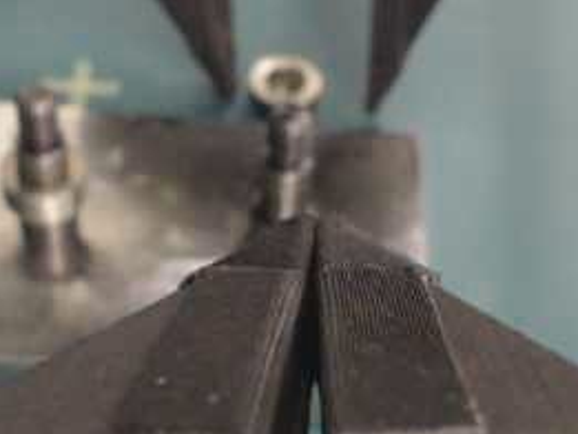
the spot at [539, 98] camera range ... 46.4 cm
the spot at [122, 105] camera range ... 44.8 cm
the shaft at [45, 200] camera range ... 36.7 cm
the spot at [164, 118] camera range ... 41.7 cm
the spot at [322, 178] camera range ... 41.1 cm
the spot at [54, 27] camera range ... 47.1 cm
